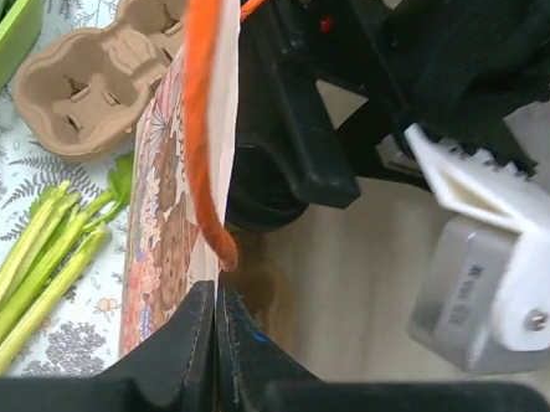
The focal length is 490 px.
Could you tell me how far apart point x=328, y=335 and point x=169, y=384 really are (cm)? 26.6 cm
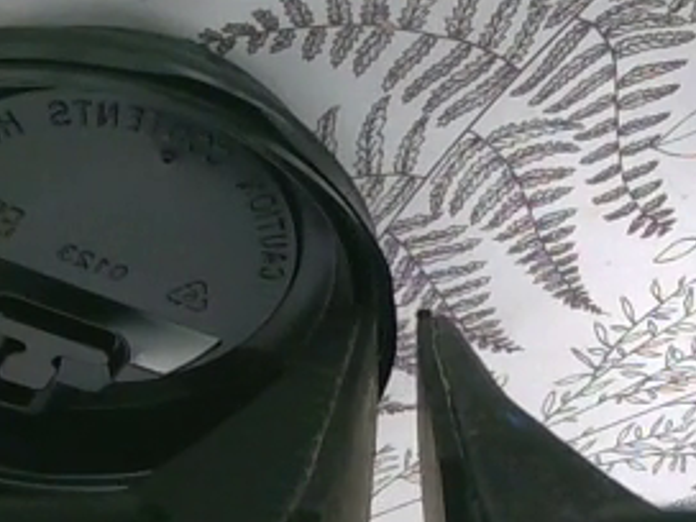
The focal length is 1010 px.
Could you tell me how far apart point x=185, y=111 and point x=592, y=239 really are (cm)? 8.4 cm
